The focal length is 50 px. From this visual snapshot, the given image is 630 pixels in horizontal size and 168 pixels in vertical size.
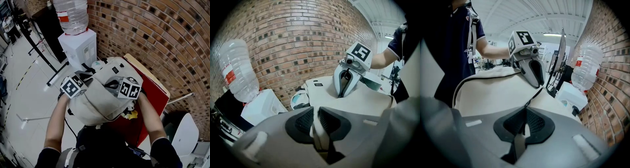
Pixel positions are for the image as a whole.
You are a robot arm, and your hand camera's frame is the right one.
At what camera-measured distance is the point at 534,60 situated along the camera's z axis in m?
0.165

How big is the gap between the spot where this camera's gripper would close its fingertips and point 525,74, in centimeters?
9.0

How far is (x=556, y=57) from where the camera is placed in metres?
0.706

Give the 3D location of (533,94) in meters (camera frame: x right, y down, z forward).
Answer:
(0.020, 0.032, 0.144)

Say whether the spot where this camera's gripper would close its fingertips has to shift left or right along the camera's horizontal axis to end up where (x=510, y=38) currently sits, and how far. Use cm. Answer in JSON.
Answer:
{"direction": "left", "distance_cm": 4.3}

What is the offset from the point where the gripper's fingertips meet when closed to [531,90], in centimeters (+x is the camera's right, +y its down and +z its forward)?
(2.1, -3.2, 4.0)

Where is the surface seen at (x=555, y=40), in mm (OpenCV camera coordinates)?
(1879, -2756, 2330)

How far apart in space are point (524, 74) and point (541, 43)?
13.283 feet

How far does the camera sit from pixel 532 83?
149 millimetres

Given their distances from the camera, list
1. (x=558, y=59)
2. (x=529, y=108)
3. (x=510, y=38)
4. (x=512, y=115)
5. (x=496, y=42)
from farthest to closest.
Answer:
(x=496, y=42) > (x=558, y=59) > (x=510, y=38) > (x=529, y=108) > (x=512, y=115)

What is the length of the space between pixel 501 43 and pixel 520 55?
4.953 meters

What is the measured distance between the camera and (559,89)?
3.176 ft

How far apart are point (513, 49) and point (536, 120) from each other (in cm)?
17.7

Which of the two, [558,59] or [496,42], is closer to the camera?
[558,59]

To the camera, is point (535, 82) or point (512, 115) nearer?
point (512, 115)

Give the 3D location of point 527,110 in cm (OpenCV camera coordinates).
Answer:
(0.2, 5.6, 9.6)

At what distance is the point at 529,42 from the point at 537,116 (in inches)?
7.36

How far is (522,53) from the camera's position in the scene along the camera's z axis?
138 millimetres

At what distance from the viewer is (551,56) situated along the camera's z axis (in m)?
3.350

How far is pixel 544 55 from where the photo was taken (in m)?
2.810

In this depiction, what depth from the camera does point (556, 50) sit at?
284.7 cm

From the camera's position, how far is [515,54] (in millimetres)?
135

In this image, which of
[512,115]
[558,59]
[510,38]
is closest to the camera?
[512,115]

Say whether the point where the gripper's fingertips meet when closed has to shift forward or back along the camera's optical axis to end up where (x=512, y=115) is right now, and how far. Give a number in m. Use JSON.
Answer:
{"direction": "back", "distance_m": 0.042}

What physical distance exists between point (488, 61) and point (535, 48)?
3.463 metres

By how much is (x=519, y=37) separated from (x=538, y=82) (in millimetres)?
147

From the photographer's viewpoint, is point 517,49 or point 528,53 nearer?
point 517,49
